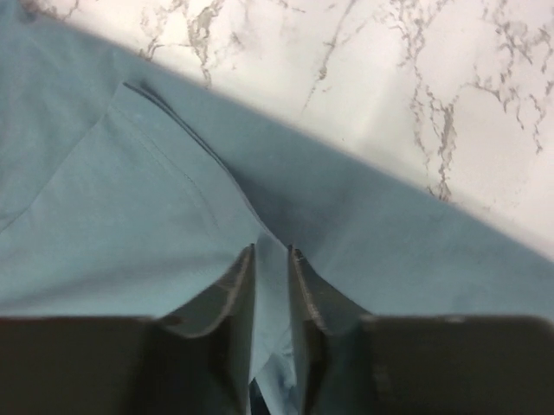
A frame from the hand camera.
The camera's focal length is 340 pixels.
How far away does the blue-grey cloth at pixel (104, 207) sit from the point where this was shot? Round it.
Roughly 8 inches

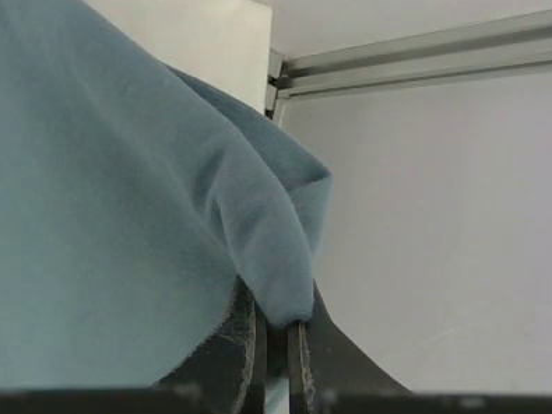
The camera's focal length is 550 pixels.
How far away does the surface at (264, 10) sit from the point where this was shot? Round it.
Roughly 16 inches

